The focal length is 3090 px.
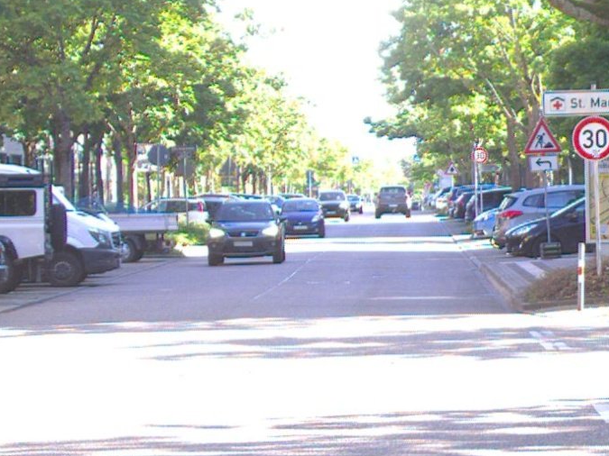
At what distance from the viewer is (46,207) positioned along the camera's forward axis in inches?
2123

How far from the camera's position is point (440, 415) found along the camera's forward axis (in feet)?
68.2

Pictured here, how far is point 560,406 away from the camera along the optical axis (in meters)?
21.4

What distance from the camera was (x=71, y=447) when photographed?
18798 mm

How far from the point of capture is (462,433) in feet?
63.2

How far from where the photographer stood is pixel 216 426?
2026 cm

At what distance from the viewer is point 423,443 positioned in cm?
1870

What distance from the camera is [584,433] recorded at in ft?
63.2

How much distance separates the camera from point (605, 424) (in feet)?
65.0
